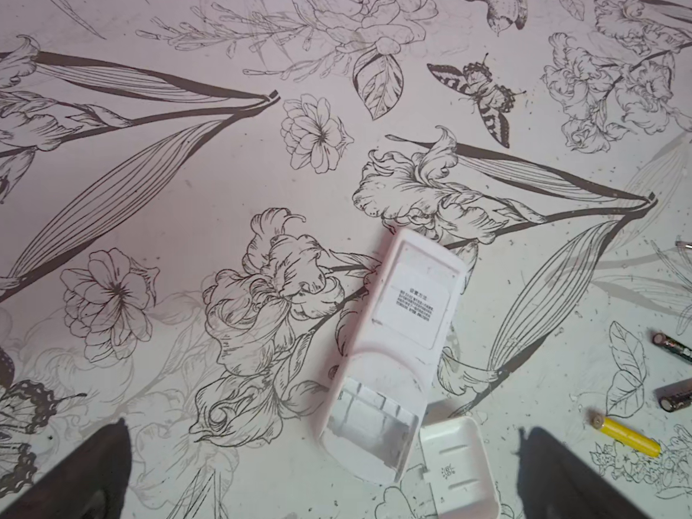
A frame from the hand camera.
- In the camera image, which way should you not move to go from the long remote toward the yellow batteries, right or left?
- left
- To spot the yellow batteries near the end of an edge-to-edge sweep of the photo, should the sweep begin at the left or right edge?
- left
- Pulling the battery cover @ (457, 476) toward the side edge of the photo it's closest to: right or left?
- right
- Does hugging the left side of the frame give more or less clearance from the battery cover @ (457, 476) than hugging the right side?
- more
